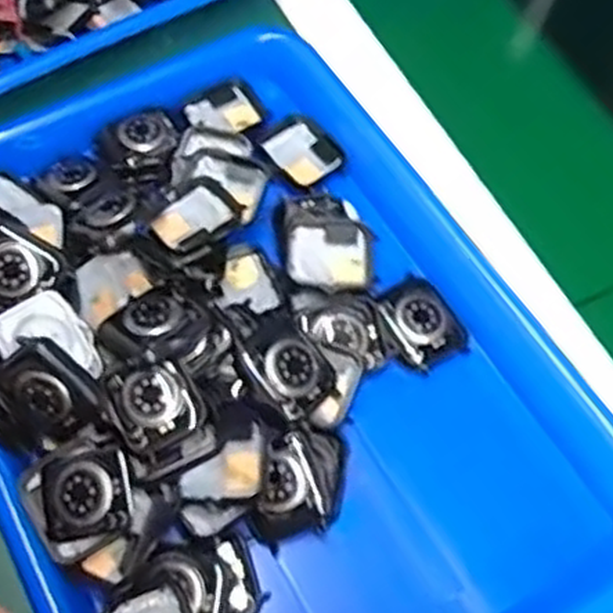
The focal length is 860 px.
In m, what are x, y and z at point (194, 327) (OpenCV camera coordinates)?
(-0.048, 0.009, 0.365)

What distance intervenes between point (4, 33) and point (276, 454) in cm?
28.0

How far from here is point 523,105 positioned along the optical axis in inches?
40.03

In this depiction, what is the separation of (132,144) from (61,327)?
0.118 metres

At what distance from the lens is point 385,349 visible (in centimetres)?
40.7

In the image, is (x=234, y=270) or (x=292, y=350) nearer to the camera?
(x=292, y=350)

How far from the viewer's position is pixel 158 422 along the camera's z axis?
350 mm

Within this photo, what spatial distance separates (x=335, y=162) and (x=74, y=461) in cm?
21.1

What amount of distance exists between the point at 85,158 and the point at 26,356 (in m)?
0.139

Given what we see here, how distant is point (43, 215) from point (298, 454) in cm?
15.9

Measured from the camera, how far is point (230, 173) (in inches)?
16.90

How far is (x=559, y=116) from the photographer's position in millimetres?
1020

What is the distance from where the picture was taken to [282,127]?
46.6cm

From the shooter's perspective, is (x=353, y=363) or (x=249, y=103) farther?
(x=249, y=103)

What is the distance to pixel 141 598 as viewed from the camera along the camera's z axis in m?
0.341

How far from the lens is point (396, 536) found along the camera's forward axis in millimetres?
396

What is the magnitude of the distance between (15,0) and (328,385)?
10.52 inches

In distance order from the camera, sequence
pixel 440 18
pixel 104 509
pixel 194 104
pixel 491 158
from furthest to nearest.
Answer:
pixel 491 158, pixel 440 18, pixel 194 104, pixel 104 509

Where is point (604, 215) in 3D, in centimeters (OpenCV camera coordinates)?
(35.0, -11.1, 106.2)

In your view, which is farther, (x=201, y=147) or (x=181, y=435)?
(x=201, y=147)

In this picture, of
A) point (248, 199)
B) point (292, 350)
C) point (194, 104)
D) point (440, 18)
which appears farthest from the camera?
point (440, 18)

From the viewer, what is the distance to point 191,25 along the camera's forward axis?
0.490m

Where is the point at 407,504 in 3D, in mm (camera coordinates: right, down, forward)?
(44, 89, 403)
